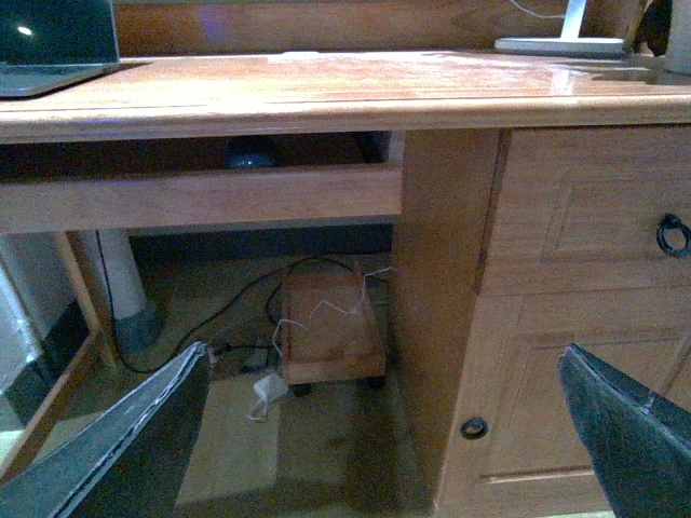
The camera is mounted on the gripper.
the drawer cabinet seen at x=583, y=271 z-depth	49.3 centimetres
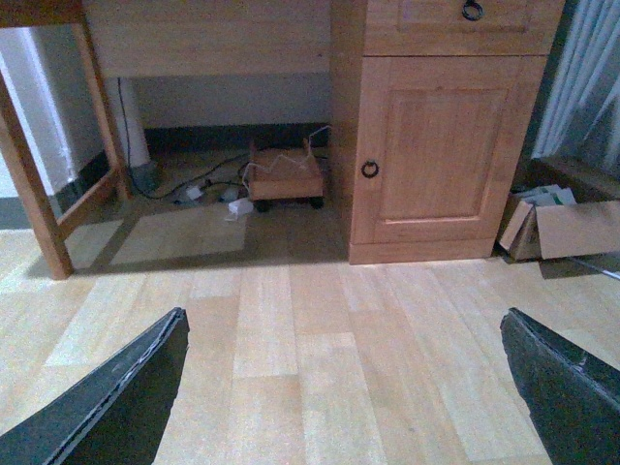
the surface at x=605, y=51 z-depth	100.5 centimetres
